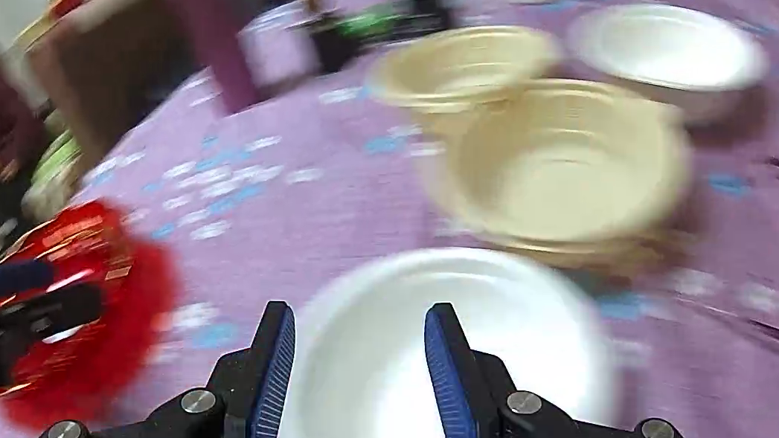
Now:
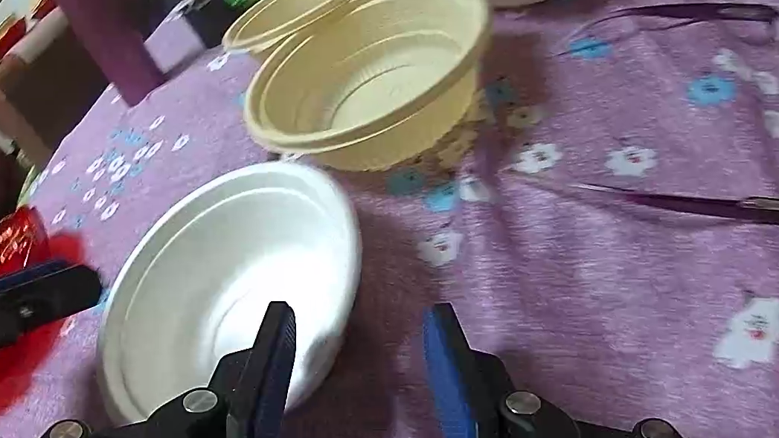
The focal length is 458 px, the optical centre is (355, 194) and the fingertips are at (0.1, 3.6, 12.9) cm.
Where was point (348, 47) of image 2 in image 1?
[516, 129]
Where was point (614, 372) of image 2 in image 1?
out of view
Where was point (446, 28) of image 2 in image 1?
[619, 140]
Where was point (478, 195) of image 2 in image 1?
[657, 313]
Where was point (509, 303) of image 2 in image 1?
[678, 408]
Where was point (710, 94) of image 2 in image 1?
out of view
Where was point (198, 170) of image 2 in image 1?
[336, 215]
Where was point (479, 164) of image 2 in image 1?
[649, 280]
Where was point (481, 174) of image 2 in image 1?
[652, 291]
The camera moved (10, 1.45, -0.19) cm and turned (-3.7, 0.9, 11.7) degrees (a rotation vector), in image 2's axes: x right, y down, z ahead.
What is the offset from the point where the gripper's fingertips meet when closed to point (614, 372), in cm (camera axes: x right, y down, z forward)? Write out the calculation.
In image 1: out of view, so can't triangulate
Estimated depth ≈ 12.5 cm
Right of the camera ≈ 8.5 cm
Down from the camera ≈ 5.8 cm
From the fingertips = (right, down, depth) − fingertips = (8.5, 5.8, 12.5) − (0.1, 3.6, 12.9) = (8.4, 2.2, -0.4) cm
If I closed now, would that point be between the fingertips? no
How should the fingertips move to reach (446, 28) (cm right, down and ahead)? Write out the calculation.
In image 1: (619, 140)
Lens distortion: too large to triangulate
Estimated depth ≈ 26.3 cm
Right of the camera ≈ 5.6 cm
Down from the camera ≈ -10.2 cm
From the fingertips = (right, down, depth) − fingertips = (5.6, -10.2, 26.3) − (0.1, 3.6, 12.9) = (5.5, -13.8, 13.4) cm
If I closed now, would that point be between the fingertips? no
